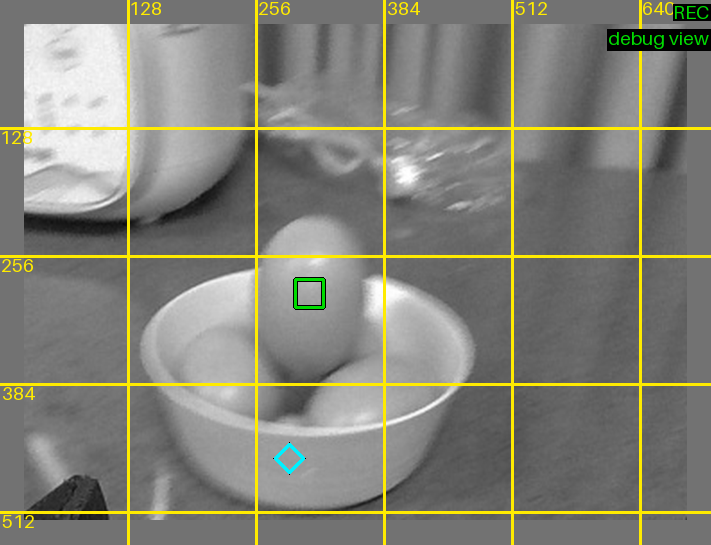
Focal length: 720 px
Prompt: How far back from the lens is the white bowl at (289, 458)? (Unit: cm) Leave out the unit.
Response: 22.7

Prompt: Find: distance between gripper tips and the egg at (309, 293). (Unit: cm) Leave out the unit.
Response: 15.4

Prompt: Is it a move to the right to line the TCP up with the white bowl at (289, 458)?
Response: no

